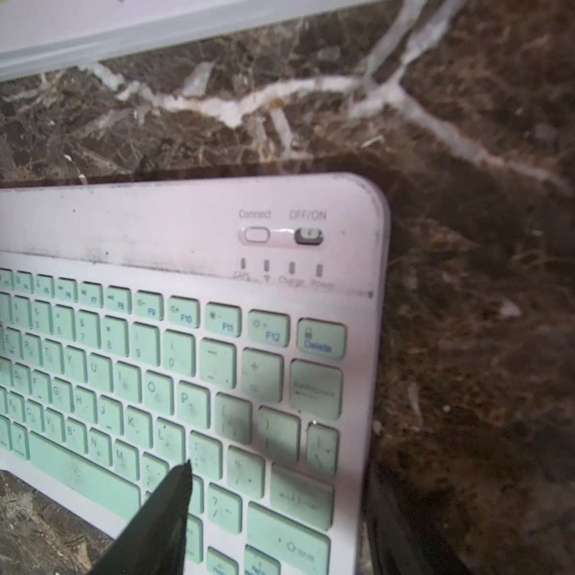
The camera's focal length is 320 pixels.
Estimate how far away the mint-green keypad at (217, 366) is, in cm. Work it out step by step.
Physical span ~ 1.3 cm
Endpoints: (217, 341), (217, 385)
Span in the image = 385 - 341 = 44 px
Depth = focal length * physical span / span in the image = 320 * 1.3 / 44 = 9.5 cm
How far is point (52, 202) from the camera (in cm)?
13.3
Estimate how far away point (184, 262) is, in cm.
10.5
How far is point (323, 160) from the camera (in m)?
0.090
